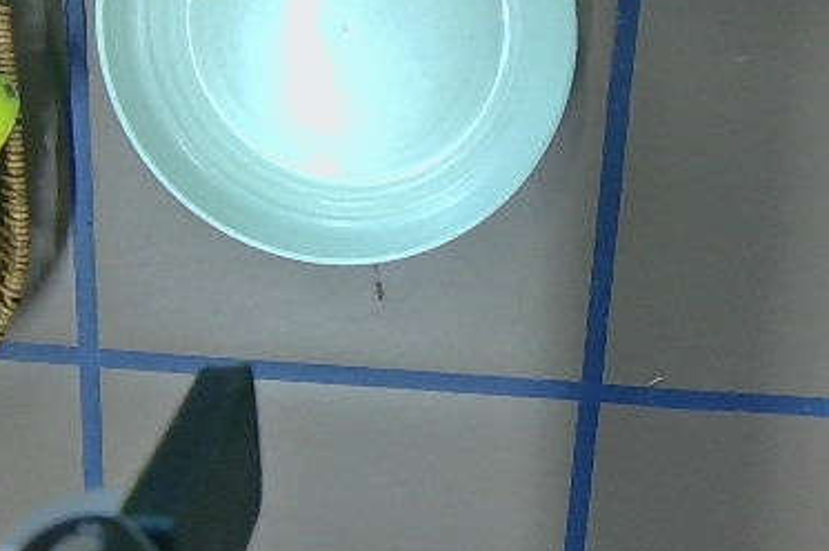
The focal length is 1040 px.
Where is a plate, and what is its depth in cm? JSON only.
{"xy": [338, 29], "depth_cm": 44.3}
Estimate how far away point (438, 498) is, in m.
0.508
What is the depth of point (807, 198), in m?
0.463
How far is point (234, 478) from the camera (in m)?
0.132
